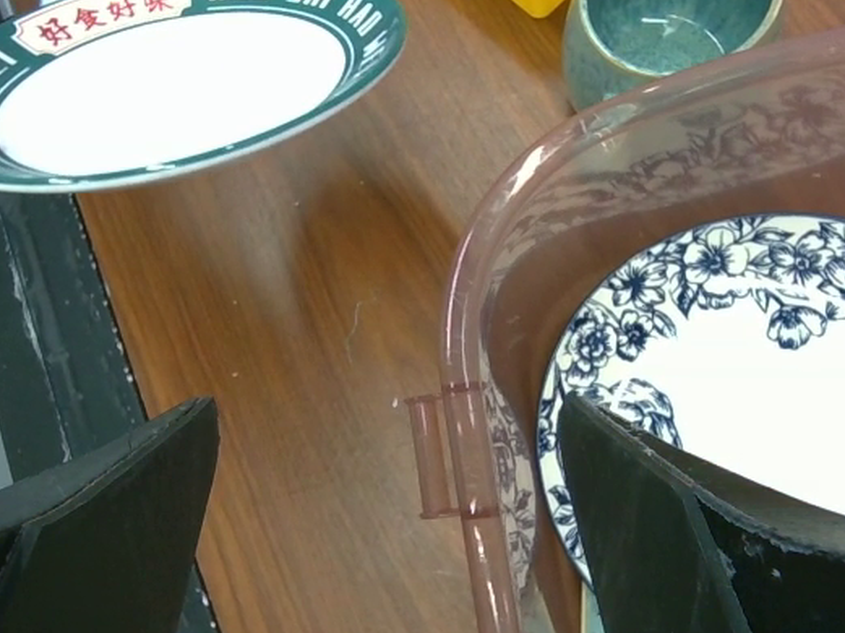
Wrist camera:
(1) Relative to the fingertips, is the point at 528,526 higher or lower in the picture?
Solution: lower
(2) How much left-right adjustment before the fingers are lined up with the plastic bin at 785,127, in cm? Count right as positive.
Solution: +15.1
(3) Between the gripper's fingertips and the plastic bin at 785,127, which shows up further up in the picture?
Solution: the plastic bin at 785,127
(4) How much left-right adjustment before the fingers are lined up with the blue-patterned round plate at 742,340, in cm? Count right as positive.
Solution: +17.1
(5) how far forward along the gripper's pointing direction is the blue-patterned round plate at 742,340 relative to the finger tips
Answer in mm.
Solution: 113
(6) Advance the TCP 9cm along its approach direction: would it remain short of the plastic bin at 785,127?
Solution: yes
